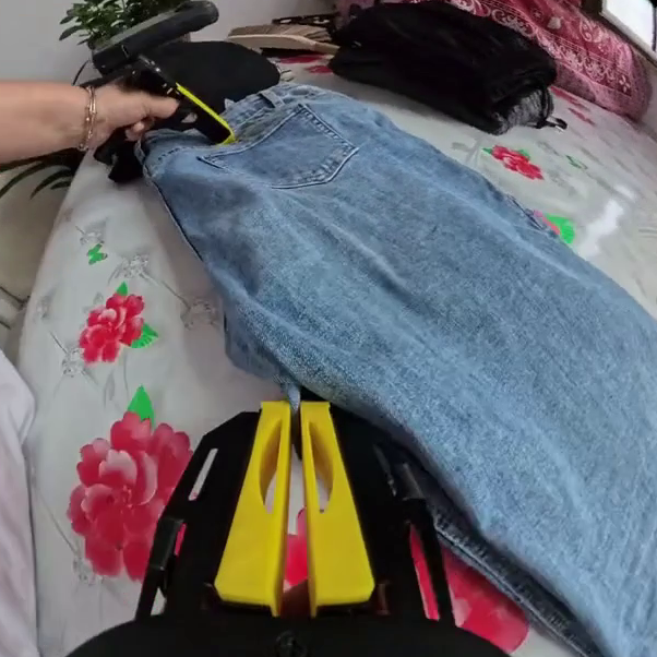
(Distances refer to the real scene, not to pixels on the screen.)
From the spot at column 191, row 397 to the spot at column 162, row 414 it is 28 millimeters.
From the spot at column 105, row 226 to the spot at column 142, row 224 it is 69 millimeters.
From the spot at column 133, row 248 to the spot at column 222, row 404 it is 229 millimeters.
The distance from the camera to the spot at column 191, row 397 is 213 millimeters.
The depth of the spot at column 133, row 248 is 305 millimeters.
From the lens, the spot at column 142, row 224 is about 328 millimeters away.
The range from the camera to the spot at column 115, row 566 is 145 millimeters.
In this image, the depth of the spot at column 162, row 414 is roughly 207 millimeters.
